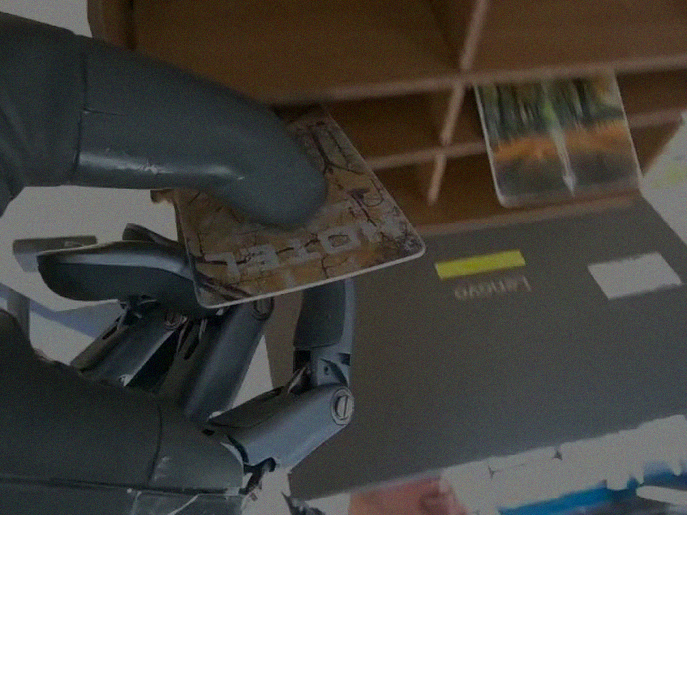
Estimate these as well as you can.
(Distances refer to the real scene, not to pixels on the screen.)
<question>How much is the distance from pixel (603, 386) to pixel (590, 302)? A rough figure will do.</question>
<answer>A straight line from pixel (603, 386) to pixel (590, 302) would be 7 centimetres long.</answer>
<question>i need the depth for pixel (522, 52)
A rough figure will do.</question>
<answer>Looking through the camera, pixel (522, 52) is about 16 centimetres away.</answer>
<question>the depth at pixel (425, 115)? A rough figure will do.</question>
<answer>Pixel (425, 115) has a depth from the camera of 18 centimetres.</answer>
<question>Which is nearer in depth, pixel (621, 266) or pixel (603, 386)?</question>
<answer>In this photo, of pixel (621, 266) and pixel (603, 386), the one closer to the camera is pixel (603, 386).</answer>
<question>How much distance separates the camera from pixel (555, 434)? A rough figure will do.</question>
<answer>The camera's distance to pixel (555, 434) comes out to 31 centimetres.</answer>
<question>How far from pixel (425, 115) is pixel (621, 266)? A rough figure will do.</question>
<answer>Pixel (621, 266) and pixel (425, 115) sit about 30 centimetres from each other.</answer>
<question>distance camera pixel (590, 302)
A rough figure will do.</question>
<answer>Relative to the camera, pixel (590, 302) sits at a depth of 37 centimetres.</answer>
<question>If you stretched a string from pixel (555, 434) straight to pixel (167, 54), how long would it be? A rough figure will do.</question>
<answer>As the crow flies, pixel (555, 434) to pixel (167, 54) is 31 centimetres.</answer>
